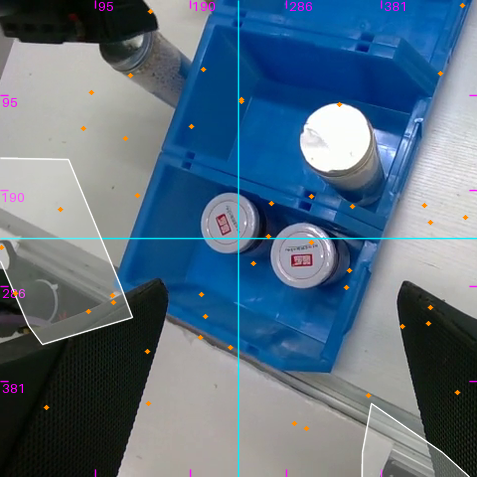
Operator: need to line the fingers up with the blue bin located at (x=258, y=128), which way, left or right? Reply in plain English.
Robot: Left.
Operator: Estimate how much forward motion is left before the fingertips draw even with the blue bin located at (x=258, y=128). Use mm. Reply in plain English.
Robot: 343 millimeters more.
